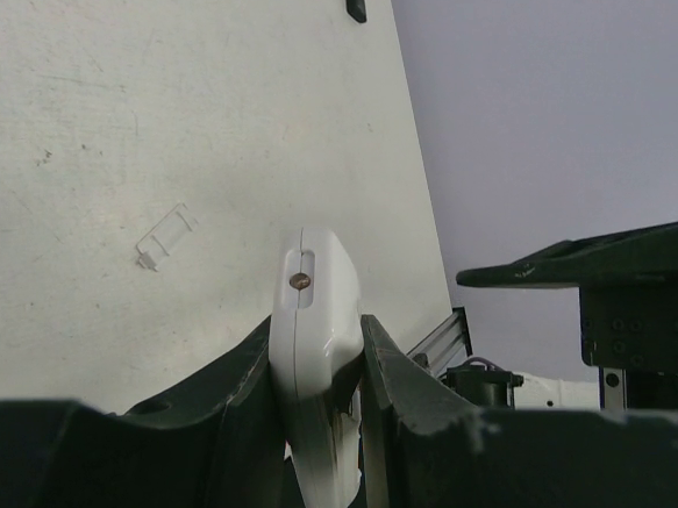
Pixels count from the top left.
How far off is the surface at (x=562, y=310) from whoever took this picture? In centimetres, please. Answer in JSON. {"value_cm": 74.8}
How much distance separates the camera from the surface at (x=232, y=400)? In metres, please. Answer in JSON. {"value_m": 0.077}
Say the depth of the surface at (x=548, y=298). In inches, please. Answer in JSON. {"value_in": 29.8}
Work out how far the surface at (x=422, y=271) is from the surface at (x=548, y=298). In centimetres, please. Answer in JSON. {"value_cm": 22.3}
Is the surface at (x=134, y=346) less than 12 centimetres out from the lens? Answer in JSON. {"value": false}
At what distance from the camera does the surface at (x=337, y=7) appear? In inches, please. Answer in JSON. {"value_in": 24.1}
